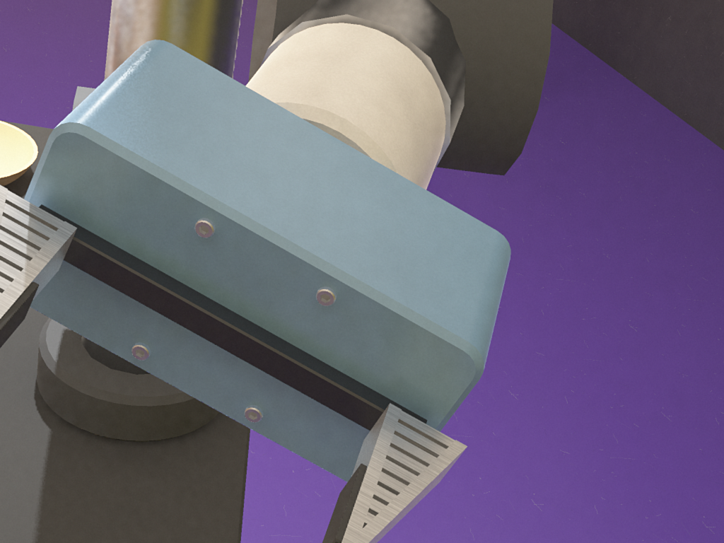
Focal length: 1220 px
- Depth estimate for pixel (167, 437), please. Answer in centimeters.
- Looks like 74.9 cm.
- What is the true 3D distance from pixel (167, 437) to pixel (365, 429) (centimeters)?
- That's roughly 44.9 cm.
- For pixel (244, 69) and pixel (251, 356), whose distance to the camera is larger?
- Pixel (244, 69).
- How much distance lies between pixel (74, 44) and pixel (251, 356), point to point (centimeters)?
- Approximately 297.4 cm.
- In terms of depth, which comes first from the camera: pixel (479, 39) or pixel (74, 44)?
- Pixel (479, 39) is closer.
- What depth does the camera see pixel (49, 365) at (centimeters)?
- Maybe 74.3 cm.
